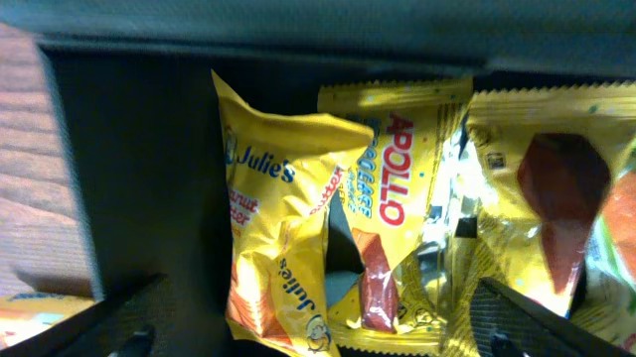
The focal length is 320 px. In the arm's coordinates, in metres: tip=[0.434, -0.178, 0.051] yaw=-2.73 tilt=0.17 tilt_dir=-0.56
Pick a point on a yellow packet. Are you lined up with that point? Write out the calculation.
Yellow packet: at (32, 310)
Where the gripper would land: (324, 249)
Gap right in the image ≈ -0.163 m
Gap up in the image ≈ -0.064 m
Image right, in the arm's axes = (cos(yaw), sin(yaw)) = (cos(-2.73), sin(-2.73)) = (-0.916, -0.400)
Image up, in the arm's axes = (-sin(yaw), cos(yaw)) = (0.400, -0.916)
Move = gap right × image right + gap up × image up = -0.163 × (-0.916, -0.400) + (-0.064) × (0.400, -0.916) = (0.124, 0.124) m
New position = tip + move = (0.434, -0.178) + (0.124, 0.124) = (0.558, -0.054) m
Length of the move = √(0.124² + 0.124²) = 0.175 m
Lined up (within 0.02 m)? 0.175 ≥ 0.02, so no
